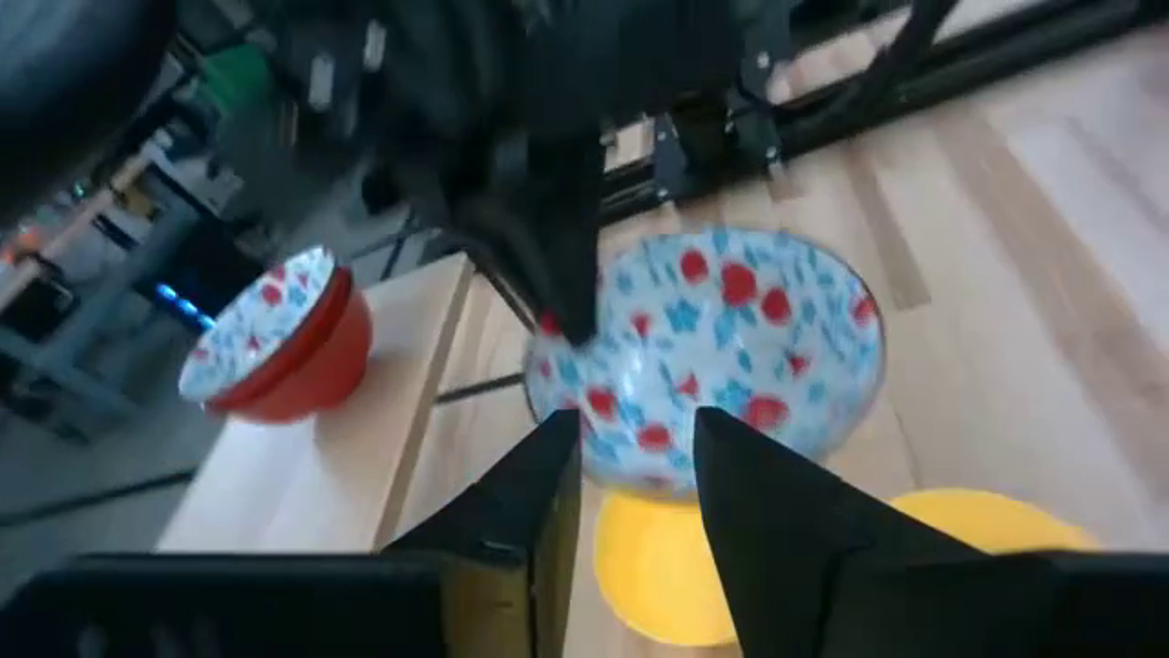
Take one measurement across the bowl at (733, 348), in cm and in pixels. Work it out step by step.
Real size ≈ 12.5 cm
Opposite edges: (532, 409), (875, 307)
Apparent size = √((875 − 532)² + (409 − 307)²) = 358 px
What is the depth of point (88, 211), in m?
2.962
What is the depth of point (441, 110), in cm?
18.2
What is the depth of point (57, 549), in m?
2.492
